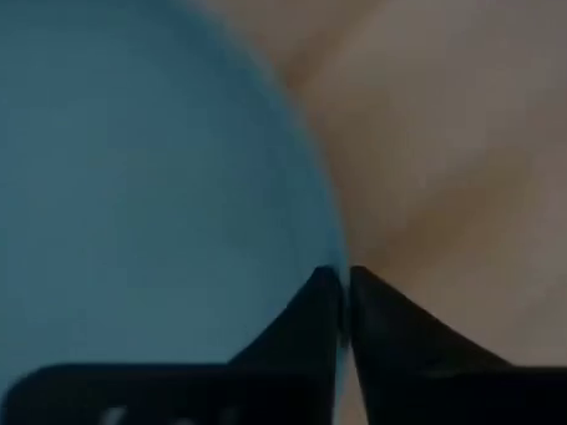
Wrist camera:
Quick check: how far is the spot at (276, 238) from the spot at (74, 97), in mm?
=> Around 72 mm
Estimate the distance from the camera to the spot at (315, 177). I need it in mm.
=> Around 118 mm
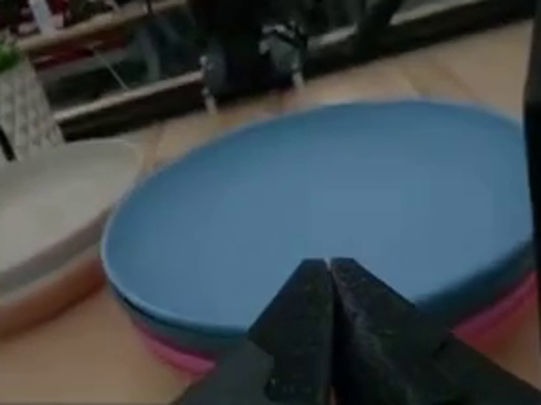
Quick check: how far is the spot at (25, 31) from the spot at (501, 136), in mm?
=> Around 3237 mm
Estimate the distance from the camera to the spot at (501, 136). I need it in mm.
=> Around 289 mm
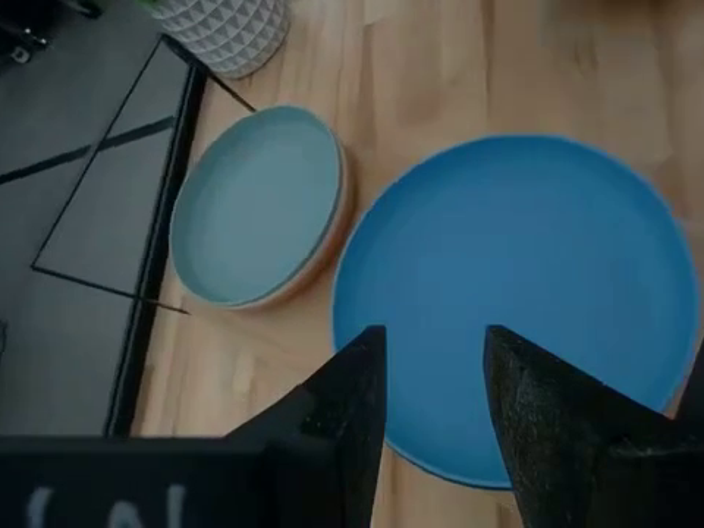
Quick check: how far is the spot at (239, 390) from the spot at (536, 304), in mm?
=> Around 294 mm
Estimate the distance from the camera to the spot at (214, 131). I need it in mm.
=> Around 616 mm
